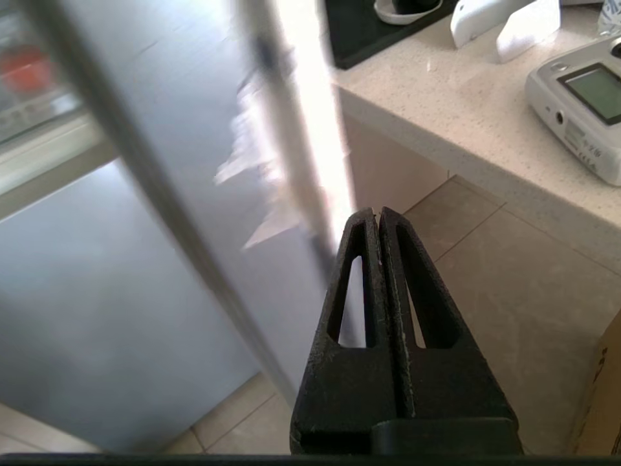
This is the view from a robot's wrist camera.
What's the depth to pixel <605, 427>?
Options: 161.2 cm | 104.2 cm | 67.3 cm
67.3 cm
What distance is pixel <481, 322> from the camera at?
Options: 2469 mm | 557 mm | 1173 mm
1173 mm
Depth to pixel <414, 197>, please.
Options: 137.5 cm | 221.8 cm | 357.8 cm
137.5 cm
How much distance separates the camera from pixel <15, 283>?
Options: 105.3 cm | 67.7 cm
67.7 cm
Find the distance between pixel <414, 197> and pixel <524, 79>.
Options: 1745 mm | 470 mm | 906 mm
906 mm
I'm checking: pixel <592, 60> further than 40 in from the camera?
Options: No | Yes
No
